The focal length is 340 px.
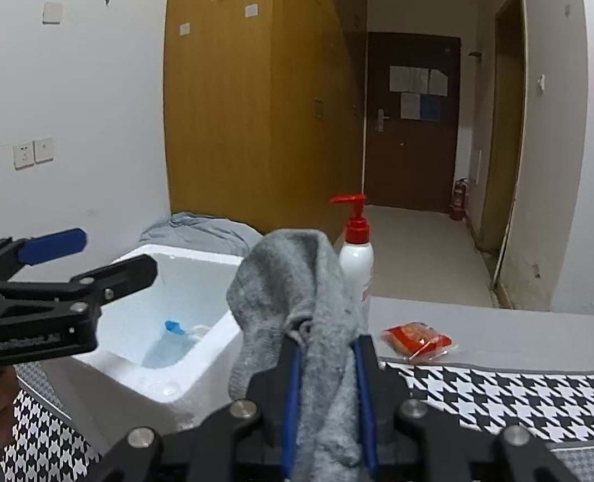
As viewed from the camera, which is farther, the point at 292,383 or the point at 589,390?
the point at 589,390

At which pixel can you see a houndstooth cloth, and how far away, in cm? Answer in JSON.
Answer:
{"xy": [519, 389], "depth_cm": 31.5}

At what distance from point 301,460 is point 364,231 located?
0.306 m

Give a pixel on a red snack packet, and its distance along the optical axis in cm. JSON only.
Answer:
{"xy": [417, 339], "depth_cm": 39.6}

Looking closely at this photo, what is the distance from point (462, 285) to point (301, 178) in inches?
50.20

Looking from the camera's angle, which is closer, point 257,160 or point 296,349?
point 296,349

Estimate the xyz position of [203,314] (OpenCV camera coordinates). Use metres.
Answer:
(-0.095, 0.073, 0.329)

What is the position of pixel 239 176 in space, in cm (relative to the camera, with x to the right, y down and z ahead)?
(-26.6, -29.5, 152.6)

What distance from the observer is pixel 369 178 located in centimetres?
383.5

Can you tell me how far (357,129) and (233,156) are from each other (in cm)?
210.7

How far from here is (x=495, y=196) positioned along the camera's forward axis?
7.853 feet

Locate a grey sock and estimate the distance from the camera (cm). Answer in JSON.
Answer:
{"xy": [320, 411], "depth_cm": 9.3}

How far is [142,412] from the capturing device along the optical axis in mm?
159

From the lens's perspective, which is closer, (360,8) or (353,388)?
(353,388)

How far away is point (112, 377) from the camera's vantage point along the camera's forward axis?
15.8cm

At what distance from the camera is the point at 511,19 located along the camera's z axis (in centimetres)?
166.5

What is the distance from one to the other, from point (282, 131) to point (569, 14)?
143.9 centimetres

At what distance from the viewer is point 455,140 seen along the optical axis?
10.955 feet

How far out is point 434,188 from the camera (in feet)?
11.833

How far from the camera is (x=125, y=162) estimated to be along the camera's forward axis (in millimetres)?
1358
